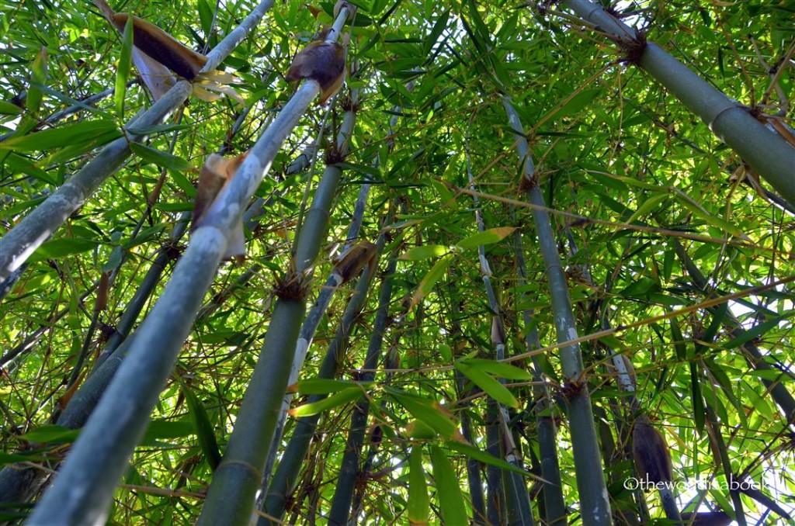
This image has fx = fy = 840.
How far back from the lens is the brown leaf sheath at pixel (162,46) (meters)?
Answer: approx. 1.39 m
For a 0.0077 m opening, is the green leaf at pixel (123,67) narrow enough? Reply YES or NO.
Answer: NO
